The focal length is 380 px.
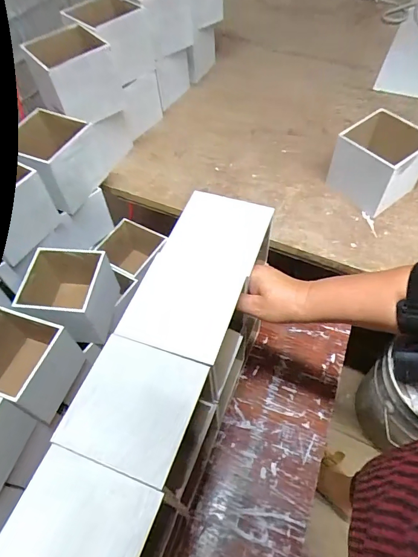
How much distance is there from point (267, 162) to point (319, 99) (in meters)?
0.237

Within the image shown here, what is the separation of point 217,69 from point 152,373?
890 mm

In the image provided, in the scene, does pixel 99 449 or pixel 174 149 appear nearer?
pixel 99 449

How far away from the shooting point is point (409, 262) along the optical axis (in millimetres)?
606

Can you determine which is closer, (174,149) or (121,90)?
(121,90)

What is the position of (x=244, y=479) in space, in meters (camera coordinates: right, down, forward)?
(0.057, 0.322, 0.606)

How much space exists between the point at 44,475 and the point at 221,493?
1.184ft

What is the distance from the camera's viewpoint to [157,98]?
2.692ft

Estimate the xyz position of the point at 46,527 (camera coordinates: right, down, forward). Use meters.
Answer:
(-0.128, 0.196, 0.298)

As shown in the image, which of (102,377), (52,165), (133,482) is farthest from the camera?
(52,165)

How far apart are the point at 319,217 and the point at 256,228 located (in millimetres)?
233

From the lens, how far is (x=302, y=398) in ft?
2.211

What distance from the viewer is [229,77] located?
0.961 meters

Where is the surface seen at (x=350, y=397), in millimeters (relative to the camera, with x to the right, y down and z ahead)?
(433, 365, 1163)

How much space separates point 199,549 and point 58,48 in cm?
82.7

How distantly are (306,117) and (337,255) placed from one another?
1.205 ft

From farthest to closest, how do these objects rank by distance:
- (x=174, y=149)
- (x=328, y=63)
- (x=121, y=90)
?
(x=328, y=63), (x=174, y=149), (x=121, y=90)

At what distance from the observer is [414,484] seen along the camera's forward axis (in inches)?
15.93

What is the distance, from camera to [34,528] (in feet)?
0.979

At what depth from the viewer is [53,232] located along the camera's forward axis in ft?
2.106

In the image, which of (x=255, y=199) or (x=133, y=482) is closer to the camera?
(x=133, y=482)

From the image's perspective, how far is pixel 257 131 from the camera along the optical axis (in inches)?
31.70

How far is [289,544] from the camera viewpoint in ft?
1.814
